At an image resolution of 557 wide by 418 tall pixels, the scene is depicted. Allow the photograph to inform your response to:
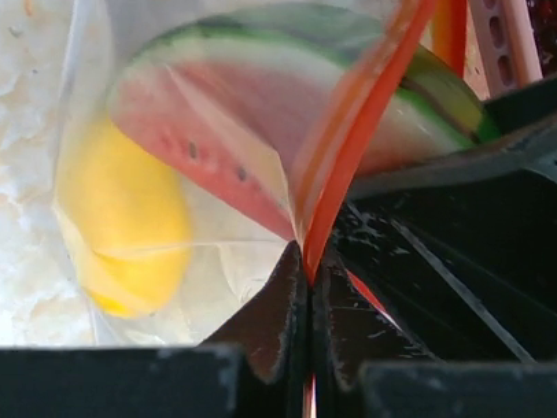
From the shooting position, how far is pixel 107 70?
323 mm

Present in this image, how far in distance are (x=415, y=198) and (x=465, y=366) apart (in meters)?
0.094

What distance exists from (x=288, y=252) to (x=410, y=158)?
0.039 m

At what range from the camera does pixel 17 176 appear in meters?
0.326

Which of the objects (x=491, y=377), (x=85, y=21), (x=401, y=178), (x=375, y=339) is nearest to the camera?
(x=491, y=377)

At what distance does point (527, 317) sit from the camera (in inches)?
4.28

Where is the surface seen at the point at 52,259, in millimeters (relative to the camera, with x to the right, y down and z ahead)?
(-138, 31, 337)

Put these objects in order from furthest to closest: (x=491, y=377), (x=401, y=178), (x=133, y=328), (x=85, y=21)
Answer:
(x=133, y=328)
(x=85, y=21)
(x=401, y=178)
(x=491, y=377)

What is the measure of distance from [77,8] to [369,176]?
0.254 meters

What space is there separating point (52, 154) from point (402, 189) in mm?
263

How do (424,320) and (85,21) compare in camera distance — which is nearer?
(424,320)

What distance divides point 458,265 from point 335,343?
0.163 feet

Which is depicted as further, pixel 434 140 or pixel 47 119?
pixel 47 119

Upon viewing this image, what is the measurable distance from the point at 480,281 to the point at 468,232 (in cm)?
1.1

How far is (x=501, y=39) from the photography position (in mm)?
196

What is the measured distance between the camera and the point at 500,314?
11.3 centimetres

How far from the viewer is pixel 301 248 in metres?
0.138

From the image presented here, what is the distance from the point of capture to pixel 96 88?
323 mm

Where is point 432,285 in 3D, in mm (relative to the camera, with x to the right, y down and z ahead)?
(36, 18, 125)

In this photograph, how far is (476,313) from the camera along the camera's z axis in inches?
4.61

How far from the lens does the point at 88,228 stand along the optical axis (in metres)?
0.325

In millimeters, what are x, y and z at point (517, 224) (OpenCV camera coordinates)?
(49, 3, 107)

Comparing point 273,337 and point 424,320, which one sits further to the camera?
point 424,320
